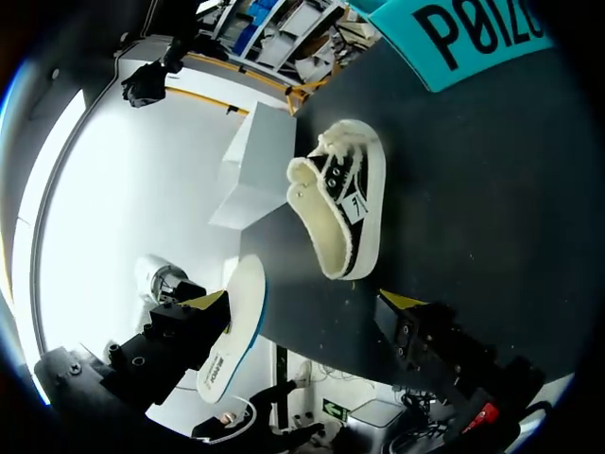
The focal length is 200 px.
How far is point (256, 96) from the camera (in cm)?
179.7
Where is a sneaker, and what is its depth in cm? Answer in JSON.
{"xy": [337, 189], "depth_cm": 23.5}
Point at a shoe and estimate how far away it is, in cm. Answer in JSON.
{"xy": [303, 378], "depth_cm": 129.8}
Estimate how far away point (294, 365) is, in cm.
144.0
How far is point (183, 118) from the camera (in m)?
1.415
